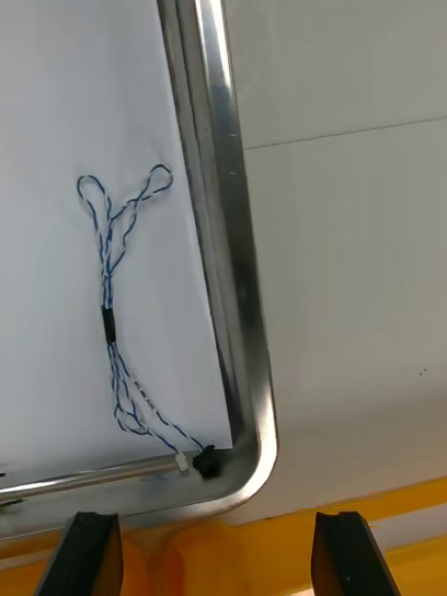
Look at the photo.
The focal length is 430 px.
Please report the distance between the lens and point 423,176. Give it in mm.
about 231 millimeters
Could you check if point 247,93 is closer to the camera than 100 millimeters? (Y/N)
N
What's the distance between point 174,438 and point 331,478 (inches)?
about 4.1 inches
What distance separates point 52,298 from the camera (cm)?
about 21.6 centimeters
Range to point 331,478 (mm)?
about 266 millimeters
